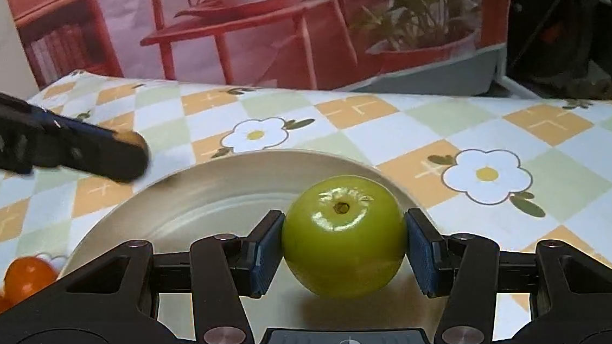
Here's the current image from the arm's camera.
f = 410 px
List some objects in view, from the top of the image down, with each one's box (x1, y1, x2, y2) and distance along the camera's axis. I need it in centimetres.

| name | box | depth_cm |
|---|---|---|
| beige plate | [62, 150, 444, 340] | 24.0 |
| orange fruit | [4, 257, 57, 304] | 16.3 |

